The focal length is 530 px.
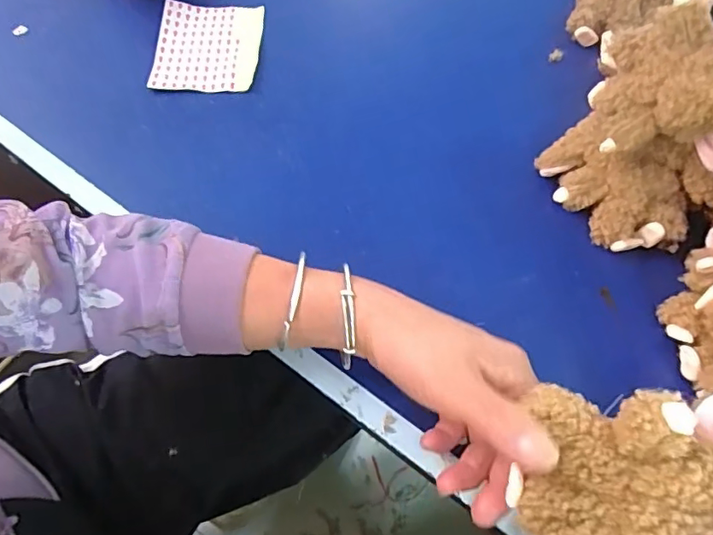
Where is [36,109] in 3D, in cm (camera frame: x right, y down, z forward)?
(-29.1, -14.3, 46.5)

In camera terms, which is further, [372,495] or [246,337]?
[372,495]

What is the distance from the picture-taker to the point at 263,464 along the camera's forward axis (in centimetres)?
49.5

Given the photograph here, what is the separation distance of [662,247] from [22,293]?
0.441 meters

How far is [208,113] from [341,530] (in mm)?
645

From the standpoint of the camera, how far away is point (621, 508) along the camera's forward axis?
0.252m

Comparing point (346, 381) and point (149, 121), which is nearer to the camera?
point (346, 381)

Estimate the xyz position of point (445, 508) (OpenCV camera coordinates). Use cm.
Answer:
(13.0, 35.9, 81.6)

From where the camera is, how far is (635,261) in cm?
41.9

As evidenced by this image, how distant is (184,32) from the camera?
0.508 meters

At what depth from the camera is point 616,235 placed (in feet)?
1.346

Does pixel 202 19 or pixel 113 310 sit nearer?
pixel 113 310

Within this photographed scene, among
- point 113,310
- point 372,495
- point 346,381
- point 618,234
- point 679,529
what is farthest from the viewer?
point 372,495

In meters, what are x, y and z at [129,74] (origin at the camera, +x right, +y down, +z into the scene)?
(-0.212, -0.180, 0.481)

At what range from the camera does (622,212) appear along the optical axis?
41.1 centimetres

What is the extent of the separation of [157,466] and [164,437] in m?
0.023

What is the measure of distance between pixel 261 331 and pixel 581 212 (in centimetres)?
27.6

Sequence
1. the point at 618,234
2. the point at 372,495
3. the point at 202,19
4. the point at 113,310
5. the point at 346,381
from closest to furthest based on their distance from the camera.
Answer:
the point at 113,310 < the point at 346,381 < the point at 618,234 < the point at 202,19 < the point at 372,495

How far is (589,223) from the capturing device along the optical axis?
0.428 m

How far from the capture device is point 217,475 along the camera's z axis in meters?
0.483

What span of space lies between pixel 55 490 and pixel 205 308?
22.6 centimetres

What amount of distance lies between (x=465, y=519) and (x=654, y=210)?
1.953 feet

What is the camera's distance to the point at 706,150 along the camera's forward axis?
366 millimetres
